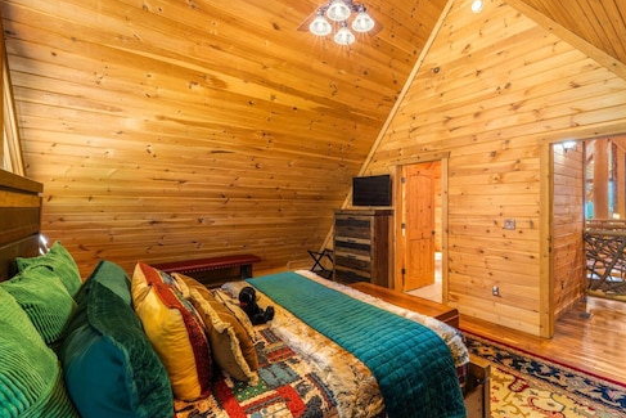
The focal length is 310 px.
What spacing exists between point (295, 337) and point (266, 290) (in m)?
0.85

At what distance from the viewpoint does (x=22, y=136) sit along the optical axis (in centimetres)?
287

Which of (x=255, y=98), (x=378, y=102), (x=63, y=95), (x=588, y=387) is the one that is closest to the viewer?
(x=588, y=387)

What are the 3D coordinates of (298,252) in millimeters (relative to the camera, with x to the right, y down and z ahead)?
(-207, 793, 5678)

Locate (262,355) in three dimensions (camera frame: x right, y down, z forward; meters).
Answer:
(-0.23, 0.71, 1.54)

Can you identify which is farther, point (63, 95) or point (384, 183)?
point (384, 183)

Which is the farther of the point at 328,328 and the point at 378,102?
the point at 378,102

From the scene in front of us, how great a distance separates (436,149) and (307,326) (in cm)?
289

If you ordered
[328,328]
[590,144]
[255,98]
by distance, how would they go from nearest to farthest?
[328,328] < [255,98] < [590,144]

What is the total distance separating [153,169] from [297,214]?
2.18 m

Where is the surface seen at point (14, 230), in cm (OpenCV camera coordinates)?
(-161, 12, 190)

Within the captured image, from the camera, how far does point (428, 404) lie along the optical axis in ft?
4.44

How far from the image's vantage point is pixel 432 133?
3775mm

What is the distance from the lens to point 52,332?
1222mm

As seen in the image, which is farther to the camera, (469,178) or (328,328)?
(469,178)

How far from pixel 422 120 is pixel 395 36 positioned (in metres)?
1.06

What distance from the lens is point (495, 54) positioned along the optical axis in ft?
10.0

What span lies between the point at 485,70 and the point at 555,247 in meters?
2.21

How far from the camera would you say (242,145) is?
12.2ft

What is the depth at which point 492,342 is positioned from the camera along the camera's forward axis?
276 centimetres

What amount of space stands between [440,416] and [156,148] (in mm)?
3344

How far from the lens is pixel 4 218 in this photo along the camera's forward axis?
1730mm

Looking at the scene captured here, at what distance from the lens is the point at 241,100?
10.7 ft
